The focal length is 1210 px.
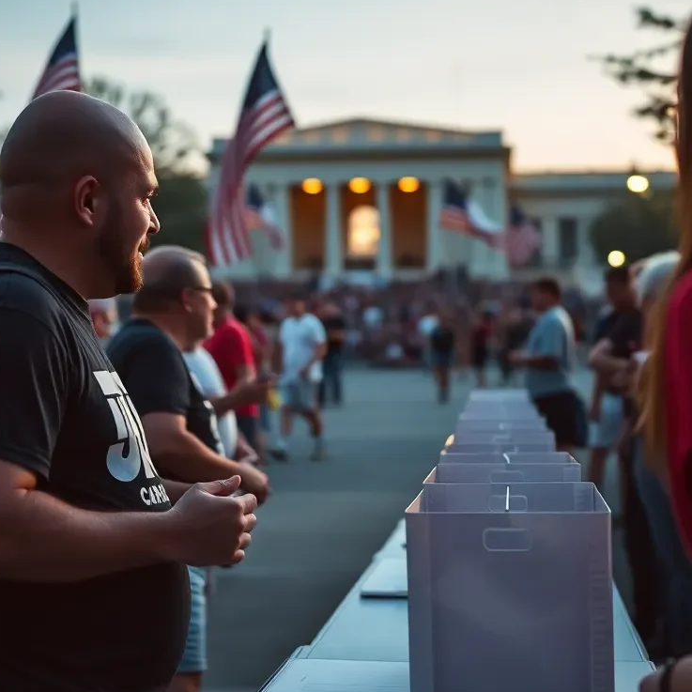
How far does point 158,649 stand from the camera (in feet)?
6.98

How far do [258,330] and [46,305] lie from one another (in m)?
14.9

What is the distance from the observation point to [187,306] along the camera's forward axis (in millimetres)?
4373

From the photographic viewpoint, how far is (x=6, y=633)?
1.94 m

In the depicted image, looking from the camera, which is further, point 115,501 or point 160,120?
point 160,120

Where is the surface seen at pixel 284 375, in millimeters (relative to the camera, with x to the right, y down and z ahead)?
(-790, 370, 15415)

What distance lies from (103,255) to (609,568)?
1020mm

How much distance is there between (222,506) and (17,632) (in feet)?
1.25

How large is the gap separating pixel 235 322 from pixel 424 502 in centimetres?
790

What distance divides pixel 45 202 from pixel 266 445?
1457 cm

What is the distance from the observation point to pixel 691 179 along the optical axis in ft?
4.72

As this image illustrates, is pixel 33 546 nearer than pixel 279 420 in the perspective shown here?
Yes

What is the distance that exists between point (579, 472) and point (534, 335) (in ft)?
27.2

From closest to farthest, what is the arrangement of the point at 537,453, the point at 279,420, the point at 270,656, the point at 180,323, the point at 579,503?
the point at 579,503 → the point at 537,453 → the point at 180,323 → the point at 270,656 → the point at 279,420

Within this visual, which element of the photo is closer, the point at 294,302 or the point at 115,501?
the point at 115,501

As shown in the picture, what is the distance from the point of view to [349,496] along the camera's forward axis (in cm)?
1195

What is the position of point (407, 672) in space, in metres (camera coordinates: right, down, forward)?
(0.13, 0.68, 2.52)

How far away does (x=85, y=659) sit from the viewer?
2.00m

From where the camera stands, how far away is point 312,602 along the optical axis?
7639mm

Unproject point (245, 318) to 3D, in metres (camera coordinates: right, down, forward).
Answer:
(-1.25, -0.34, 14.99)

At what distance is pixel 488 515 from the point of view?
1939 millimetres

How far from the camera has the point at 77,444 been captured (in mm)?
2021

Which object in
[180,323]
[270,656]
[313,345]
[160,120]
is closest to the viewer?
[180,323]
